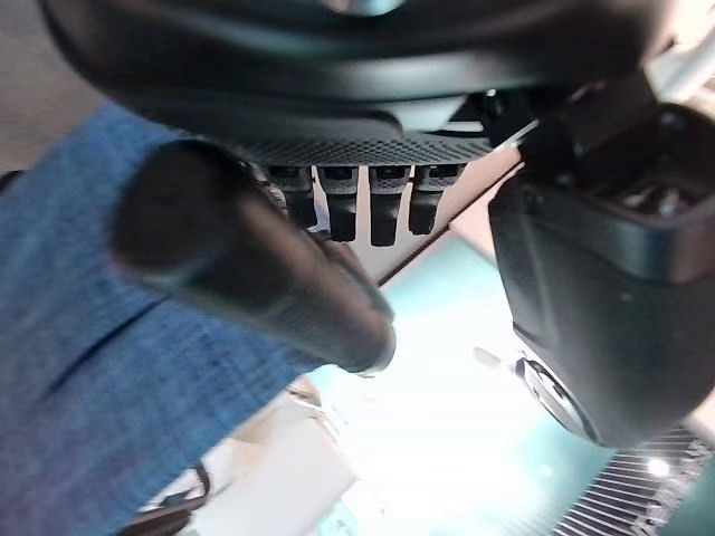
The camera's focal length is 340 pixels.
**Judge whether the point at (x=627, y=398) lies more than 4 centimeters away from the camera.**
Yes.

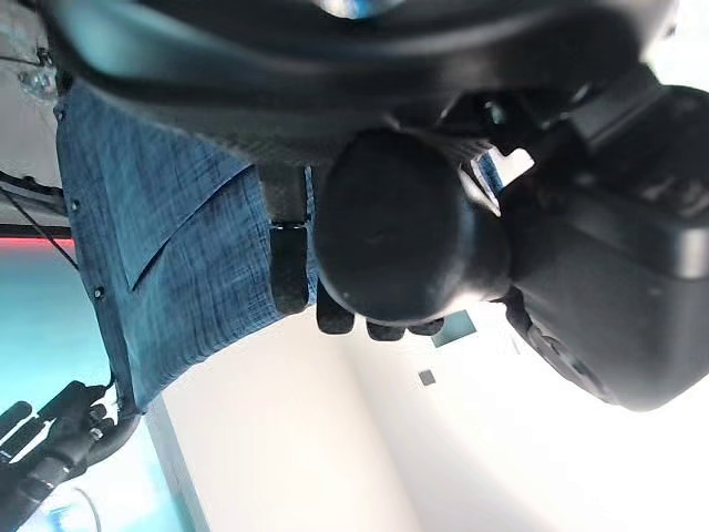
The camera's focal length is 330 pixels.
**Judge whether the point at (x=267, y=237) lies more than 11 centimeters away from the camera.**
Yes.

